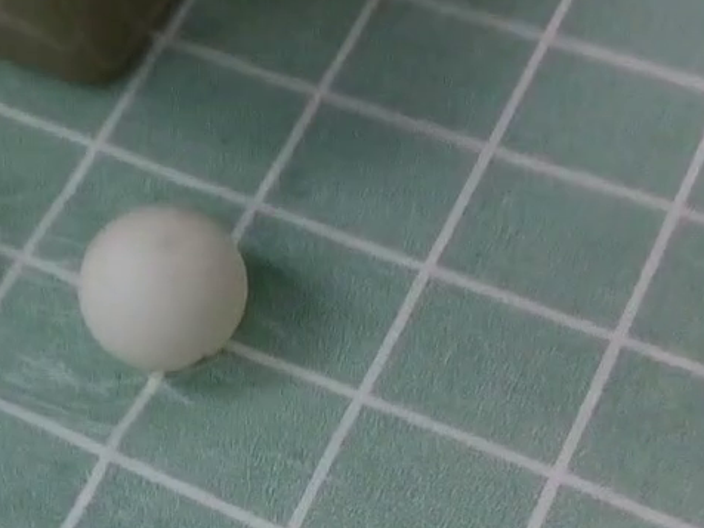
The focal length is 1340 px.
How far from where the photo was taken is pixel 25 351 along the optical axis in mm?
331

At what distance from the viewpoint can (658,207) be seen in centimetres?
35.5

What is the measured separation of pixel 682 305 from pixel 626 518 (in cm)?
5.8

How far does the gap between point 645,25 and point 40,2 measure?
0.16 m

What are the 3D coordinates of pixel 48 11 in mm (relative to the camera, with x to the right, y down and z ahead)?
(-75, -63, 332)

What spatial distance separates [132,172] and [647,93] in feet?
0.45

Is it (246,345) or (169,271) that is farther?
(246,345)

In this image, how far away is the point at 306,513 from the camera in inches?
12.14

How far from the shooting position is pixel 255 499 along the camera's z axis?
1.017ft

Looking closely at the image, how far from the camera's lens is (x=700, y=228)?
0.35 metres

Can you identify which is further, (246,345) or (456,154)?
(456,154)

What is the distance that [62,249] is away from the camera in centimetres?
34.7

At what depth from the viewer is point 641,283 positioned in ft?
1.12

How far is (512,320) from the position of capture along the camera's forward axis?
33.7 centimetres

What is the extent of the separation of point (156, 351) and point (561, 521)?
10.0 cm

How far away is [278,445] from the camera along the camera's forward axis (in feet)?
1.04

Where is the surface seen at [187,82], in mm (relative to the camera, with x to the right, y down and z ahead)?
(-46, -51, 376)

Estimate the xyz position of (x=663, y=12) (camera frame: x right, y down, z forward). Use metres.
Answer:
(0.083, -0.067, 0.389)

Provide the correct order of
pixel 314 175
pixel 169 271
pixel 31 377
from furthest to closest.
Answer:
pixel 314 175 → pixel 31 377 → pixel 169 271

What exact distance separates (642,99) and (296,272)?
0.10m

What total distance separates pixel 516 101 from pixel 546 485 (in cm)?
11.1

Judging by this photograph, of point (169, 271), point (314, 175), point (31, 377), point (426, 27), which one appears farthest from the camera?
point (426, 27)

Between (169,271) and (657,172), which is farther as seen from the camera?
(657,172)
